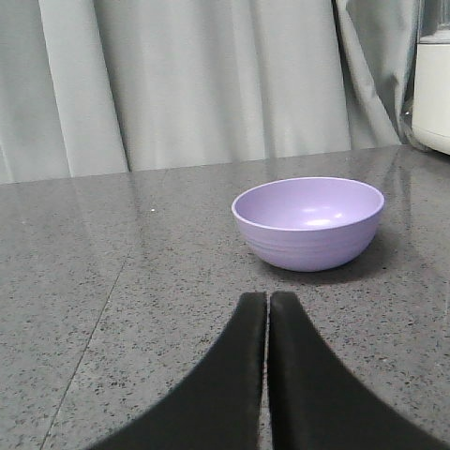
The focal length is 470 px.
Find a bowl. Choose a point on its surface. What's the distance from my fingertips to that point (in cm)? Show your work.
Where the fingertips would meet: at (270, 327), depth ≈ 12.0 cm
Bowl: at (292, 241), depth ≈ 36.5 cm
Ahead = object depth - fingertip depth = 36.5 - 12.0 = 24.5 cm
Right of the fingertips ≈ 1.7 cm
Down from the fingertips ≈ -0.6 cm
Total distance = sqrt(ahead^2 + right^2 + down^2) = sqrt(24.5^2 + 1.7^2 + (-0.6)^2) = 24.6 cm
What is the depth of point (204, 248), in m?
0.483
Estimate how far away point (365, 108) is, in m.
0.804
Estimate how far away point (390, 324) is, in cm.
33.7
